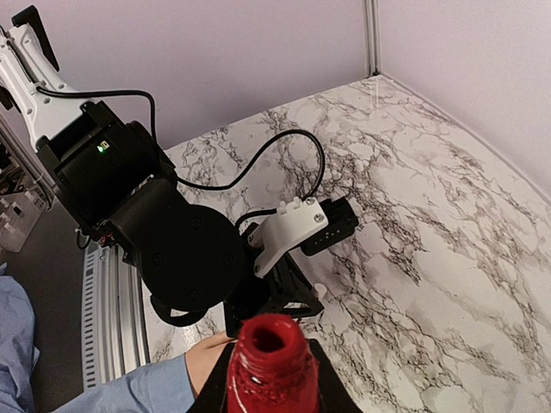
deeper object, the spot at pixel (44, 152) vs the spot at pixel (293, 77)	the spot at pixel (293, 77)
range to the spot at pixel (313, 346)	8.5 cm
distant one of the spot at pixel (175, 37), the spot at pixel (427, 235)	the spot at pixel (175, 37)
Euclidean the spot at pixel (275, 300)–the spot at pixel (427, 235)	29.5 cm
